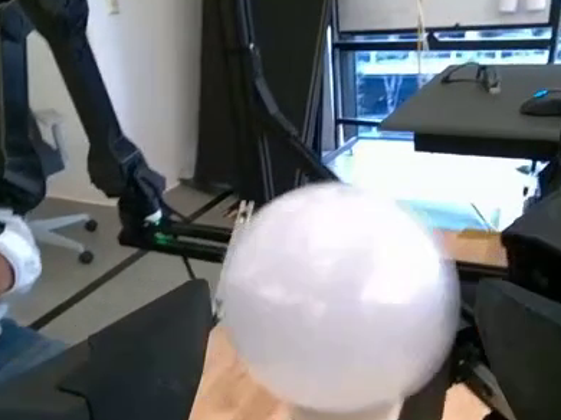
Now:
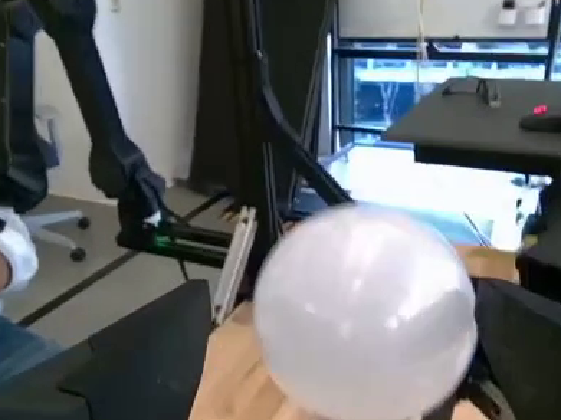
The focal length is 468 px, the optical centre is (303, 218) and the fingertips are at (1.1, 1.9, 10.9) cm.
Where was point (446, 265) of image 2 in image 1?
[421, 241]
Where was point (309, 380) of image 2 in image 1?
[282, 367]
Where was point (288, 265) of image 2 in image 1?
[253, 246]
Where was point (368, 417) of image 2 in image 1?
[346, 403]
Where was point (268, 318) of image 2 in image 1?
[234, 302]
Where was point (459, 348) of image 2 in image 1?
[438, 327]
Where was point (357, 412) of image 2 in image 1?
[333, 398]
